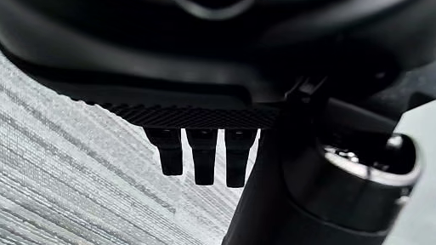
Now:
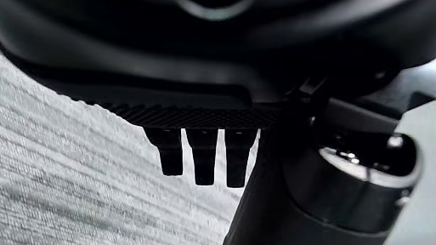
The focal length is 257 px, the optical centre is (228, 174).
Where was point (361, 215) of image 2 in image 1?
on the gripper
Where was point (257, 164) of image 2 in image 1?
on the gripper
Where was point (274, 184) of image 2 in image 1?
on the gripper
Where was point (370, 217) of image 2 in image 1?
on the gripper
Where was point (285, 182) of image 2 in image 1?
on the gripper
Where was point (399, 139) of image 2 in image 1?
on the gripper
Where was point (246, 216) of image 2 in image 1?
on the gripper
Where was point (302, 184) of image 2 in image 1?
on the gripper
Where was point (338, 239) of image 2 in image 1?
on the gripper
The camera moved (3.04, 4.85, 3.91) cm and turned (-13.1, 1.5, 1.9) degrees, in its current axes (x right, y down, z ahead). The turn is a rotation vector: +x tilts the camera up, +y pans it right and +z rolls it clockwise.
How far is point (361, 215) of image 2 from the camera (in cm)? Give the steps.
Same point in image 1: it moves with the camera, so can't triangulate
Estimated depth ~ 4.7 cm
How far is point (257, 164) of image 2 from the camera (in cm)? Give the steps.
Same point in image 1: it moves with the camera, so can't triangulate
Estimated depth ~ 6.5 cm
